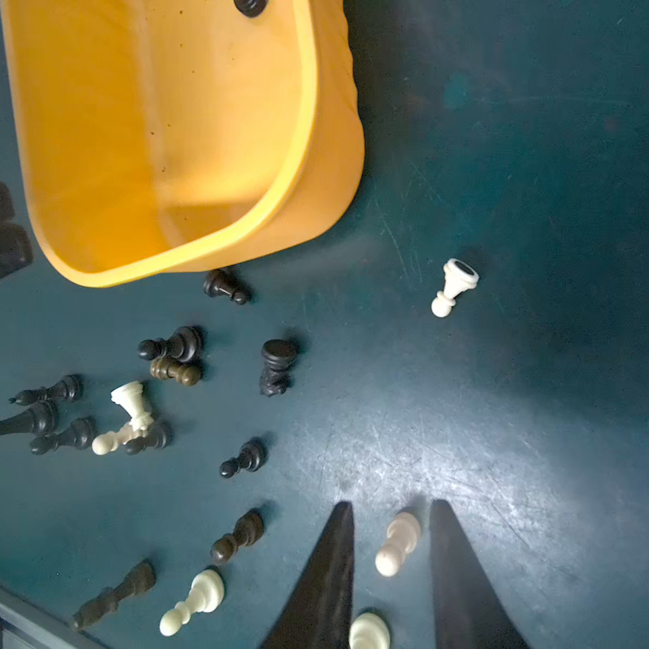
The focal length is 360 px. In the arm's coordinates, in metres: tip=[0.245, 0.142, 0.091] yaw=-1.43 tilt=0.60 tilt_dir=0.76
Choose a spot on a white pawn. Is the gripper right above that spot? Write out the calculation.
White pawn: pixel (404, 528)
Spot straight below the gripper: (447, 436)
Offset right in the picture ≈ -0.019 m
Offset up in the picture ≈ -0.043 m
Picture right, in the arm's axes = (cos(yaw), sin(yaw)) = (cos(-1.43), sin(-1.43)) = (0.140, -0.990)
Picture up, in the arm's axes = (-sin(yaw), cos(yaw)) = (0.990, 0.140)
Move = offset right × picture right + offset up × picture up = -0.019 × (0.140, -0.990) + (-0.043) × (0.990, 0.140) = (-0.045, 0.013) m
New position = tip + move = (0.245, 0.142) + (-0.045, 0.013) = (0.200, 0.155) m
Length of the move = √((-0.045)² + 0.013²) = 0.047 m
Lined up (within 0.02 m)? 0.047 ≥ 0.02, so no
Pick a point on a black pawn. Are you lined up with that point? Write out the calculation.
Black pawn: pixel (249, 461)
Spot straight below the gripper: (447, 436)
Offset right in the picture ≈ -0.110 m
Offset up in the picture ≈ -0.024 m
Picture right, in the arm's axes = (cos(yaw), sin(yaw)) = (cos(-1.43), sin(-1.43)) = (0.140, -0.990)
Picture up, in the arm's axes = (-sin(yaw), cos(yaw)) = (0.990, 0.140)
Move = offset right × picture right + offset up × picture up = -0.110 × (0.140, -0.990) + (-0.024) × (0.990, 0.140) = (-0.039, 0.106) m
New position = tip + move = (0.245, 0.142) + (-0.039, 0.106) = (0.206, 0.248) m
Length of the move = √((-0.039)² + 0.106²) = 0.113 m
Lined up (within 0.02 m)? 0.113 ≥ 0.02, so no
